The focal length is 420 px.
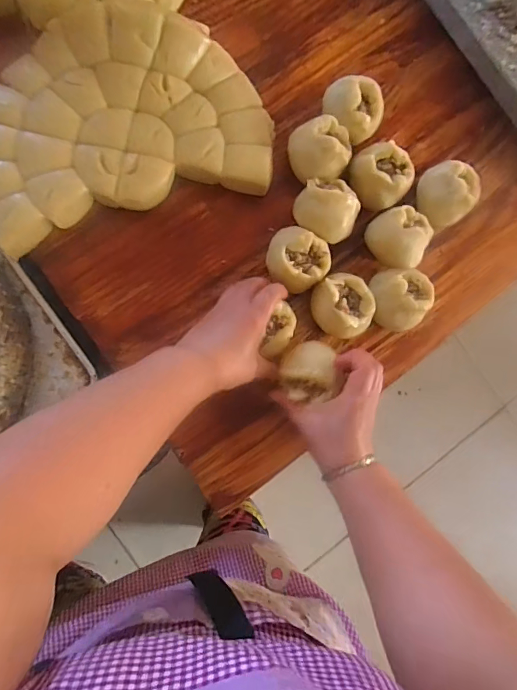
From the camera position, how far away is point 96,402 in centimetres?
31.2

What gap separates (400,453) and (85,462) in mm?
1291

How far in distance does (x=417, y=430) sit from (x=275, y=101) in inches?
45.70

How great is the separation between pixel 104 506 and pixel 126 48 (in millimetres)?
466

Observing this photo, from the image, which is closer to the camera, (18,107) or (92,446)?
(92,446)

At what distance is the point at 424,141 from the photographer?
0.576 meters

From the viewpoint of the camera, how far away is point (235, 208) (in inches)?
20.89

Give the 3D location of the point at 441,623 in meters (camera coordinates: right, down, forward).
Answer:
(0.144, 0.220, 0.333)

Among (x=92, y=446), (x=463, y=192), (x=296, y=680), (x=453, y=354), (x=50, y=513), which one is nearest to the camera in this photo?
(x=296, y=680)

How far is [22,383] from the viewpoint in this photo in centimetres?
49.8

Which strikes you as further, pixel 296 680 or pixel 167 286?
pixel 167 286

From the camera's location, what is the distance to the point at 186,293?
1.673 ft

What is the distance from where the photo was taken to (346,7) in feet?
1.863

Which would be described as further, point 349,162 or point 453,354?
point 453,354

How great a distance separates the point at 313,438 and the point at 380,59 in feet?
1.667

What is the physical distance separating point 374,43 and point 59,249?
49.2 cm

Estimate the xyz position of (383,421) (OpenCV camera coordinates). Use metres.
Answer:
(0.411, 0.252, 1.392)

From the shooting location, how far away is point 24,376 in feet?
1.640

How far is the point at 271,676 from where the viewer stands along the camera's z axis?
0.209 m

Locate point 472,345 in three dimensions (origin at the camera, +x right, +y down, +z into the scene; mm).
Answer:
(690, 3, 1364)

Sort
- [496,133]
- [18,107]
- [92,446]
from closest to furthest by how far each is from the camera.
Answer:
[92,446] → [18,107] → [496,133]

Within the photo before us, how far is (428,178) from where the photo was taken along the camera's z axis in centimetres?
53.0

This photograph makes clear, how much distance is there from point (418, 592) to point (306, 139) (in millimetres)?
471
